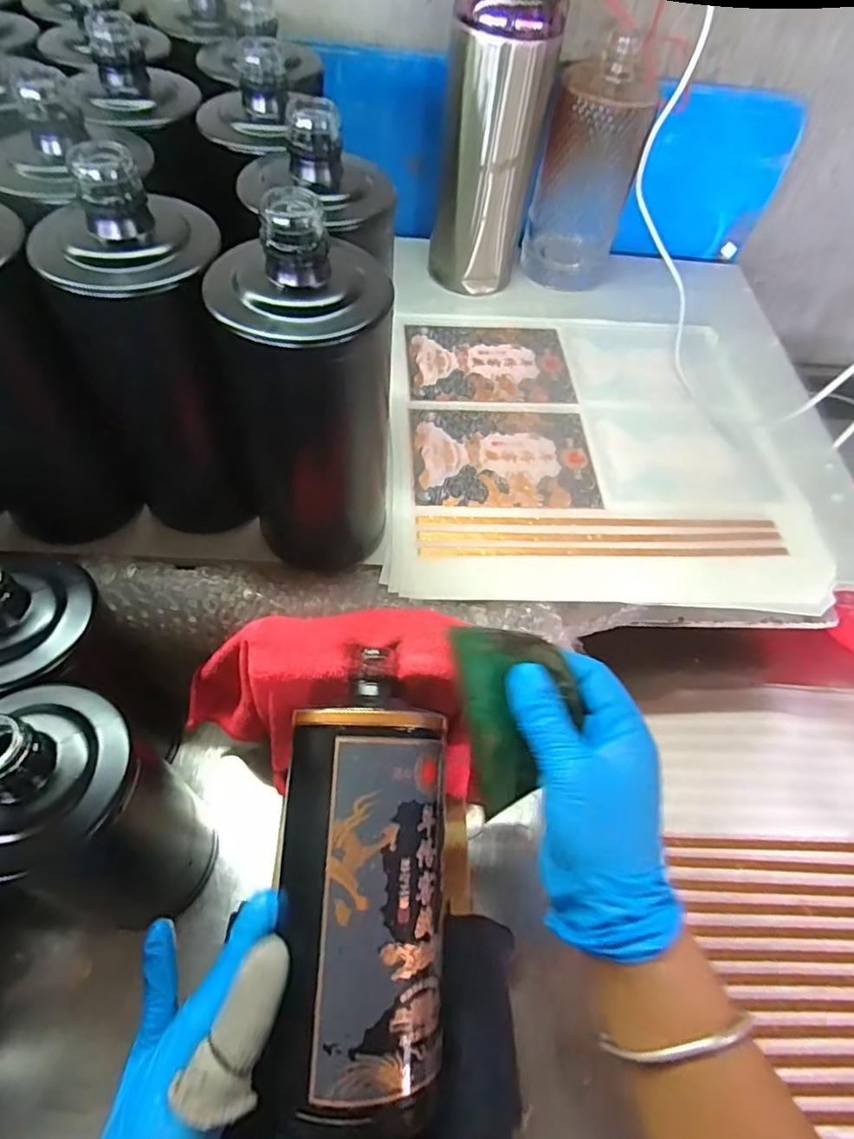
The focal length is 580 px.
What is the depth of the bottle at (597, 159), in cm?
51.6
